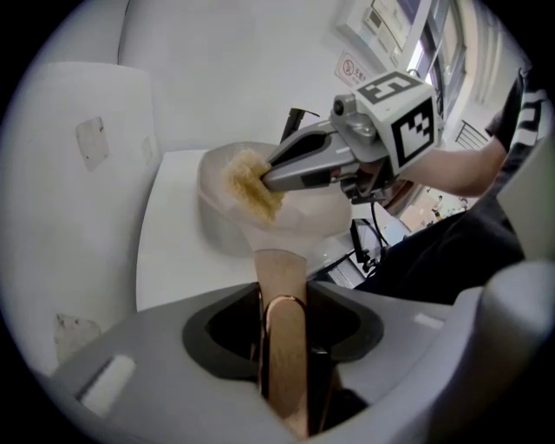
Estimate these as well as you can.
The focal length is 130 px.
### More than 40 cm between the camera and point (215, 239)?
no

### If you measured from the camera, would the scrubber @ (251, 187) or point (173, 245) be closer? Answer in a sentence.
The scrubber @ (251, 187) is nearer the lens.

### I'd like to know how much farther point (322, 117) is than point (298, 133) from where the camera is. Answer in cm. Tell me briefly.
About 28.1 cm further away.

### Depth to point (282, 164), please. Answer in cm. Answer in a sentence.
The depth is 14.0 cm.

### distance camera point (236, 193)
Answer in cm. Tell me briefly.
Looks like 11.9 cm.

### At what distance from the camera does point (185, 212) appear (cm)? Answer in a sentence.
I'd estimate 19.6 cm.

